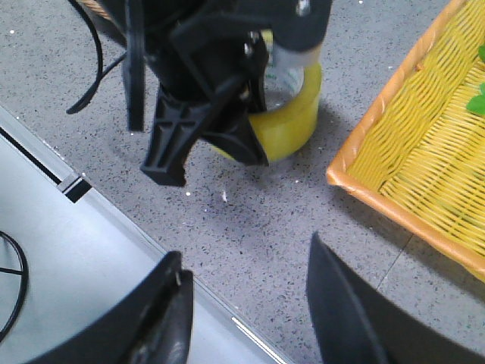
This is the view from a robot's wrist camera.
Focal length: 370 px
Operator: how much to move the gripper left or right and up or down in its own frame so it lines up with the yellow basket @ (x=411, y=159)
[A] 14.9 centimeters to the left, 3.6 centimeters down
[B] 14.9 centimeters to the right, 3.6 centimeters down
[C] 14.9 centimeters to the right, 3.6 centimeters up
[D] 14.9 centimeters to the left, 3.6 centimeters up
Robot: [B] 14.9 centimeters to the right, 3.6 centimeters down
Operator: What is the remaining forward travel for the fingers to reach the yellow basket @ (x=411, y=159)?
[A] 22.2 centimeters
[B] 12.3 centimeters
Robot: [A] 22.2 centimeters
